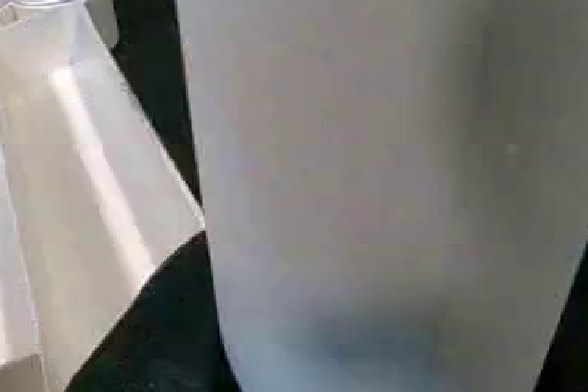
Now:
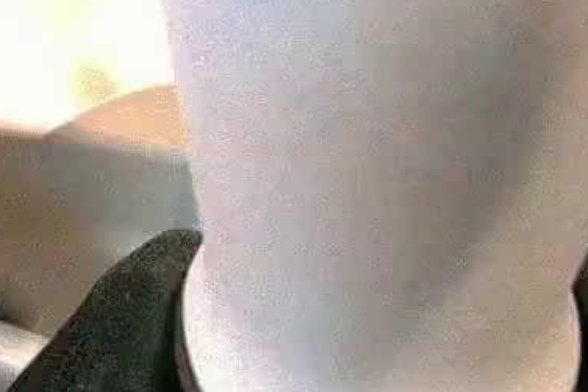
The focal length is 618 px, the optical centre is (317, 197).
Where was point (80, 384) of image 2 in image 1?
on the gripper
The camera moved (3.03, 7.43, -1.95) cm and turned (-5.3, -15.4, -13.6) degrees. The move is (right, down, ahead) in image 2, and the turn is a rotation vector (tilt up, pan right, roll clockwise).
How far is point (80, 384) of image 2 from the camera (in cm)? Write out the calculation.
Match in image 1: it moves with the camera, so can't triangulate
Depth ≈ 6.6 cm
